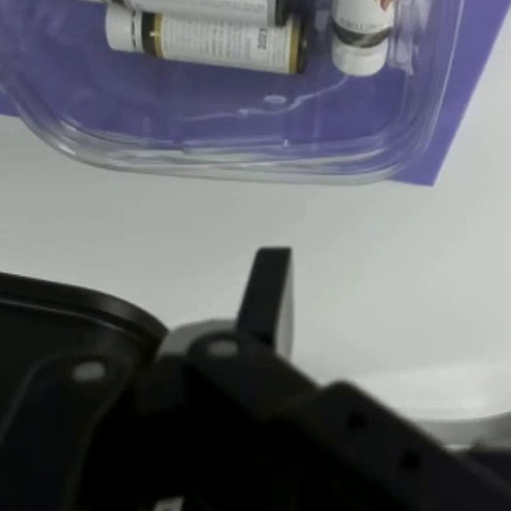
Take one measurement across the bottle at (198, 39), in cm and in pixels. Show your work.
Physical span: about 7.7 cm
Endpoints: (106, 33), (306, 47)
Apparent span = sqrt((306 - 106)^2 + (47 - 33)^2) = 200 px
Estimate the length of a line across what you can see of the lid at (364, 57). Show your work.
Physical span: about 2.1 cm
Endpoints: (333, 57), (387, 58)
Apparent span = sqrt((387 - 333)^2 + (58 - 57)^2) = 54 px
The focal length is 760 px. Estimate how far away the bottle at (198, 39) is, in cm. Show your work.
Depth = focal length * physical span / apparent span = 760 * 7.7 / 200 = 29.3 cm
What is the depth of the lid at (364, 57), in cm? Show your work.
Depth = focal length * physical span / apparent span = 760 * 2.1 / 54 = 29.6 cm
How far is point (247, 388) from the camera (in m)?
0.10
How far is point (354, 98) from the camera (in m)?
0.34
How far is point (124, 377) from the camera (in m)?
0.11
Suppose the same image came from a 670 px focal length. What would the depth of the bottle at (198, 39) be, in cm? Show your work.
Depth = focal length * physical span / apparent span = 670 * 7.7 / 200 = 25.8 cm
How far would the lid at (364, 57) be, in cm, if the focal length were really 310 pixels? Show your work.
Depth = focal length * physical span / apparent span = 310 * 2.1 / 54 = 12.1 cm
